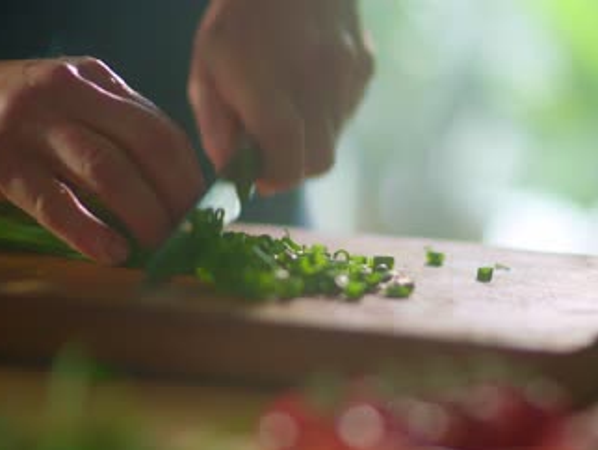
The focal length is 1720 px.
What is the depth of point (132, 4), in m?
1.255
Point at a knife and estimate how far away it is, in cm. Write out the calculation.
Position in the image: (214, 199)
Endpoints: (143, 287), (259, 149)
Apparent size = √((259 - 143)² + (287 - 149)²) = 180 px
True size ≈ 10.0 cm
Depth = focal length × true size / apparent size = 1720 × 10.0 / 180 = 95.6 cm
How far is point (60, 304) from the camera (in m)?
0.801
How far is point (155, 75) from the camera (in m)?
1.264
